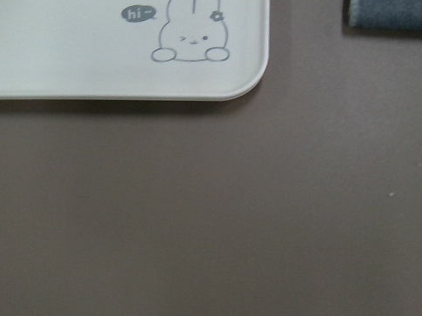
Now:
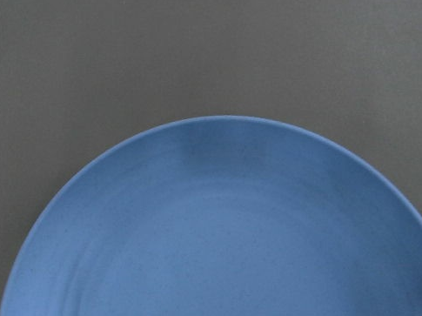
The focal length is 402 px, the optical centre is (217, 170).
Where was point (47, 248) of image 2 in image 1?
out of view
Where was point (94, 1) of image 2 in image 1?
out of view
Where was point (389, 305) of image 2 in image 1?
out of view
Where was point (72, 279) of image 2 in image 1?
out of view
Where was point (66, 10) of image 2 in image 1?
out of view
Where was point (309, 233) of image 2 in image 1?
out of view
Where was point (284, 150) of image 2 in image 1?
out of view
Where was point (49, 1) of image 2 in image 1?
out of view
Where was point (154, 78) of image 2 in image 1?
out of view
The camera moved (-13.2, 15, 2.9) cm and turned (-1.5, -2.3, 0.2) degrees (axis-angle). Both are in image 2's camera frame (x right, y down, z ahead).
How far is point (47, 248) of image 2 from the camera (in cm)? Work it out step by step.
In image 1: out of view, so can't triangulate
Depth by eye ~ 21.6 cm
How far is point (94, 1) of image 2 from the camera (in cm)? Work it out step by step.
In image 1: out of view, so can't triangulate
Depth by eye ~ 28.0 cm
